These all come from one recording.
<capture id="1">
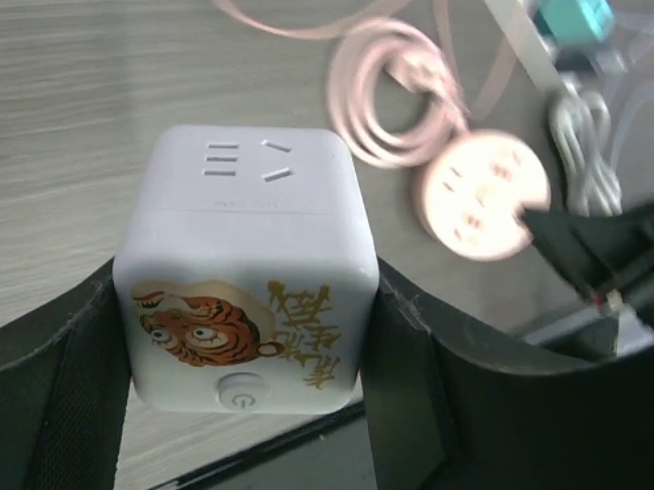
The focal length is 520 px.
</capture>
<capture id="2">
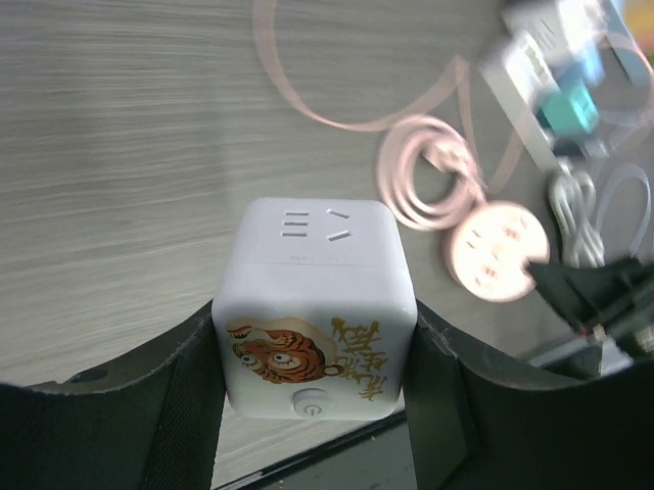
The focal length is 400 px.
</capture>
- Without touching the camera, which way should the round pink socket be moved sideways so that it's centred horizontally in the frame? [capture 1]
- left
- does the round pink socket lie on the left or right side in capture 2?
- right
